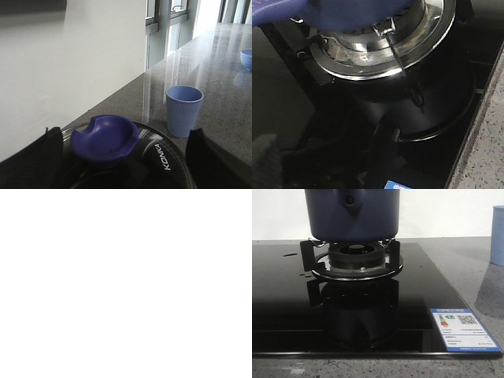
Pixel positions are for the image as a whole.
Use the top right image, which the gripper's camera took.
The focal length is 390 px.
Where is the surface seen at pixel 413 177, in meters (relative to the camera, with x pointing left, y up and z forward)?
(-0.029, -0.067, 0.330)

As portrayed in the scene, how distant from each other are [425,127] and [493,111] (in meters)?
0.061

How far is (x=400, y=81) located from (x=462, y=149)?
10.0 cm

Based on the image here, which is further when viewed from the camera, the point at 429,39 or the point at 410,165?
the point at 429,39

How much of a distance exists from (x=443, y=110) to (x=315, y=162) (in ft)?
0.412

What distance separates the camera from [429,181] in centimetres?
32.2

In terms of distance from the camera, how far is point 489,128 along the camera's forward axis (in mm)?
336

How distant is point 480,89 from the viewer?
1.175 feet

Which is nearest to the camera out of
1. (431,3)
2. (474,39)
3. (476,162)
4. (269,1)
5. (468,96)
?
(269,1)

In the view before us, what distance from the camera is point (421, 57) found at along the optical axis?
1.292 feet

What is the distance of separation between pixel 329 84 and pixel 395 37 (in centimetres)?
8.9

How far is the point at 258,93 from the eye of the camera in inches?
18.24

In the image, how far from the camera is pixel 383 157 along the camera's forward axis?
351mm

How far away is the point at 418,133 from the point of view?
0.353 meters

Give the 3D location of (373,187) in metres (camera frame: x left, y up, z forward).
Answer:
(0.003, -0.076, 0.337)

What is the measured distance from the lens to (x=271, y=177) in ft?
0.330

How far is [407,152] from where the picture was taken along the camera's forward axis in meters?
0.346

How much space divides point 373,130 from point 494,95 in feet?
0.377

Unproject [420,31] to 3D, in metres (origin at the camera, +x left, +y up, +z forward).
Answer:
(-0.045, 0.066, 0.413)

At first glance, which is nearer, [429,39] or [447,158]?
[447,158]

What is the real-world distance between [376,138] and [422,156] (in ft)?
0.160

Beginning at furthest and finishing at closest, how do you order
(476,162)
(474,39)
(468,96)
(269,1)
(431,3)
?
(431,3) → (474,39) → (468,96) → (476,162) → (269,1)

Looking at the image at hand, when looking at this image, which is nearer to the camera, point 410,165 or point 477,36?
point 410,165
